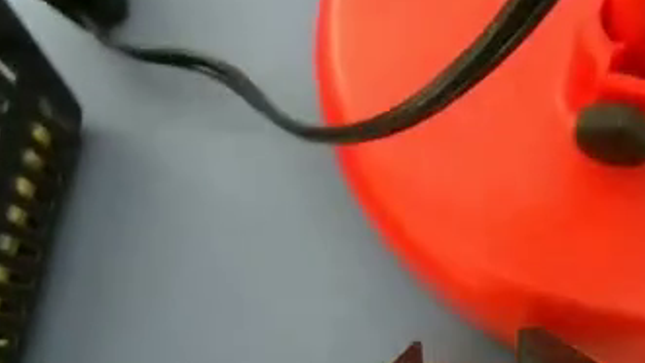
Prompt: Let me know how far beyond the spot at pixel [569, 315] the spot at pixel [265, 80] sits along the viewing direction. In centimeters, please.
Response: 6.8

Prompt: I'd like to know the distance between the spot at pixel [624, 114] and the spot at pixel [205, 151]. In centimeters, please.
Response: 10.6

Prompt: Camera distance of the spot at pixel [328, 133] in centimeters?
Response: 12.7

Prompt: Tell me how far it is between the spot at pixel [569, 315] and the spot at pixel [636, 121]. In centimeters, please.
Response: 3.4

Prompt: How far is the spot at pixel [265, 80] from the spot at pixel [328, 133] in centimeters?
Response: 4.9

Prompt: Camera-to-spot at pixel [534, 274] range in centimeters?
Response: 10.6

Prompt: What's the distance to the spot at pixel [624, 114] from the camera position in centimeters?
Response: 9.5

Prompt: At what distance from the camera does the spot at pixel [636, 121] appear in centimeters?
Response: 9.4

